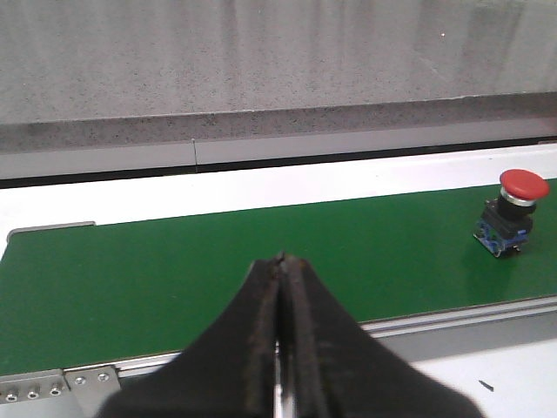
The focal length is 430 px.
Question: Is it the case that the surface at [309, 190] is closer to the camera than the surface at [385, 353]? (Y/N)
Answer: N

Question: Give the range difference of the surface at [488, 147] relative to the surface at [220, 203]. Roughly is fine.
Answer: ~13 centimetres

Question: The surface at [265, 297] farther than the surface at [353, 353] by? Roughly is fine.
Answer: ~2 centimetres

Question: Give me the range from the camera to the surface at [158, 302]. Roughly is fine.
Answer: ~35 centimetres

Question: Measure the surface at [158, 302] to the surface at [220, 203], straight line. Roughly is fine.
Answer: ~22 centimetres

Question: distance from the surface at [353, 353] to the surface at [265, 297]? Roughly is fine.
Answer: ~3 centimetres

